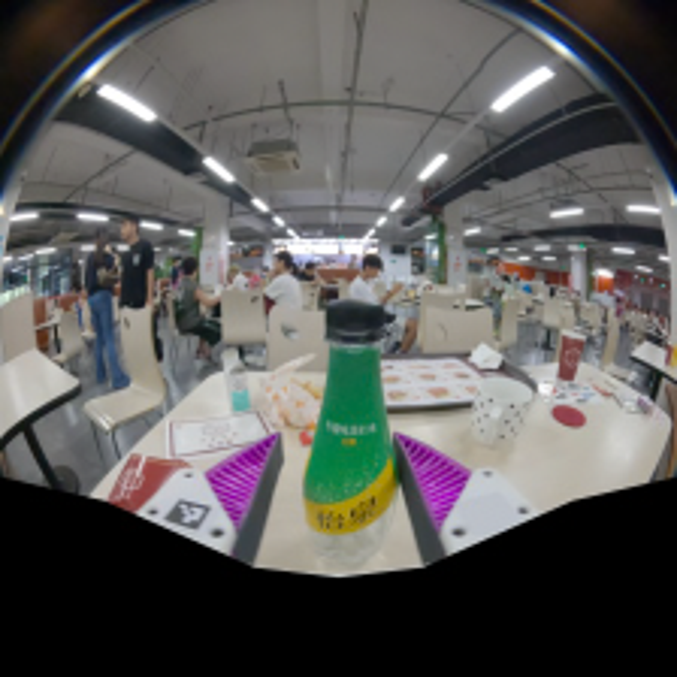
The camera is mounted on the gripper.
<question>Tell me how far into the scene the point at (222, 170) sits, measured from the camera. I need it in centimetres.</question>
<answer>Somewhere near 321.8 centimetres.</answer>
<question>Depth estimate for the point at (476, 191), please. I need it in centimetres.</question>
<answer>Roughly 505.2 centimetres.</answer>
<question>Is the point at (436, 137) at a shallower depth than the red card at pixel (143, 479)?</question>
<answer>nope</answer>
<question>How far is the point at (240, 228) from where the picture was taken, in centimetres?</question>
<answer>Approximately 750.3 centimetres.</answer>
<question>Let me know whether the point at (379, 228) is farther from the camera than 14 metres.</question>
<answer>nope</answer>
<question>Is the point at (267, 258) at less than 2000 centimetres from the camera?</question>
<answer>yep</answer>
